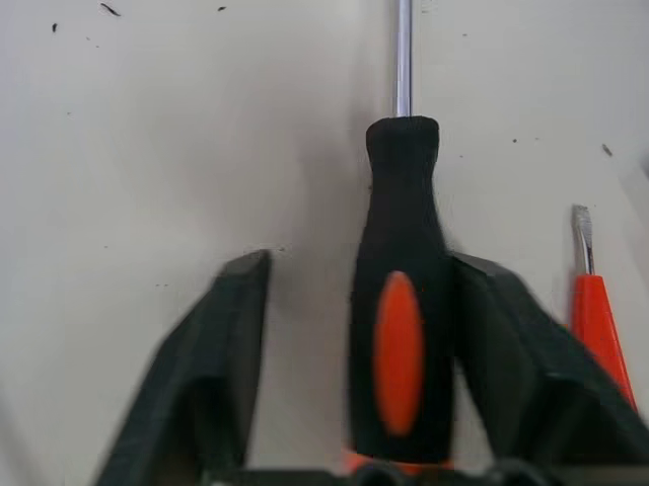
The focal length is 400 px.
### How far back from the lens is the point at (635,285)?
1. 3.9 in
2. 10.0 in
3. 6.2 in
1

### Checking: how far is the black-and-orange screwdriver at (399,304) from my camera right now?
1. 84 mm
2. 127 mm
1

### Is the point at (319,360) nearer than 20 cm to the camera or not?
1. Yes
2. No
1

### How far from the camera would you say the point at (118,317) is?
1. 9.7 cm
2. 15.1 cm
1

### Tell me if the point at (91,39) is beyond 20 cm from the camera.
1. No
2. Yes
1

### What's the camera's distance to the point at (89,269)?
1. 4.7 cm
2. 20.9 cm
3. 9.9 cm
3

